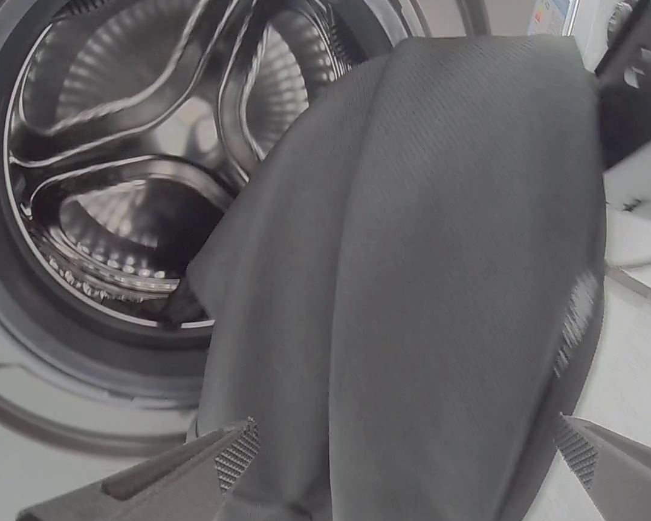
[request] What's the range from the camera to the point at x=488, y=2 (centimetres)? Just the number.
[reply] 18.0
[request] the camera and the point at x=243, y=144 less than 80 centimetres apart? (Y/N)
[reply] Y
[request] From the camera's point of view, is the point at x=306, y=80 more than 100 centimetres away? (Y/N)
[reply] N
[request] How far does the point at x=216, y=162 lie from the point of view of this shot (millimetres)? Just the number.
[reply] 437
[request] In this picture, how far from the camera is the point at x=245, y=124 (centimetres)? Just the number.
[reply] 42.9
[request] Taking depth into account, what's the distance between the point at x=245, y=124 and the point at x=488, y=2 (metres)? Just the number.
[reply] 0.342
